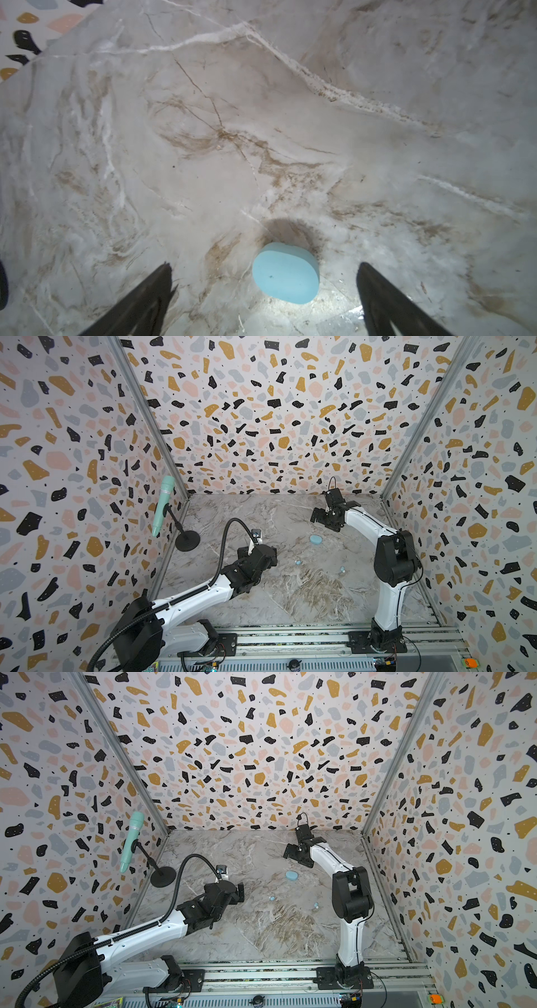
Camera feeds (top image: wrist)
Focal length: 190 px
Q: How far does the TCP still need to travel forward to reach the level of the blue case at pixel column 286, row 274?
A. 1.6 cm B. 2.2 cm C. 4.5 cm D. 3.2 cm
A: C.
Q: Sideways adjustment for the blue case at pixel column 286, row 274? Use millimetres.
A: Right by 18 mm
